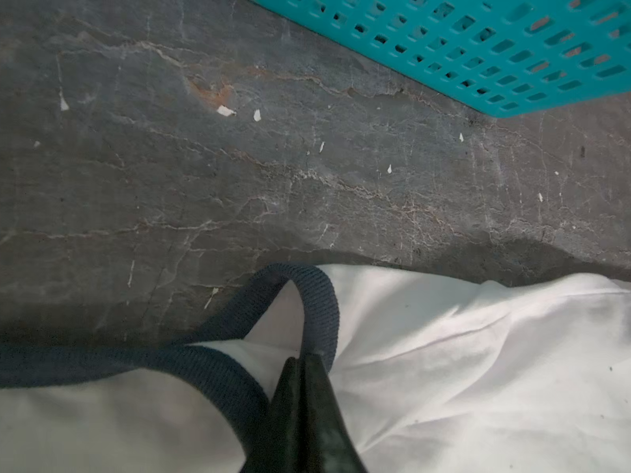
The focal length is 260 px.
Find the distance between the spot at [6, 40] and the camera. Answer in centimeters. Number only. 9.1
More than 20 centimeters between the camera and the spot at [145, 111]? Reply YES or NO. NO.
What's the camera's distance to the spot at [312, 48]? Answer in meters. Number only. 0.137
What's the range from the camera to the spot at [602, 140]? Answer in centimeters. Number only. 22.4
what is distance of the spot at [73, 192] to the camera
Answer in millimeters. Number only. 94
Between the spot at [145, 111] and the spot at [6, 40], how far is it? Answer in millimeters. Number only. 52
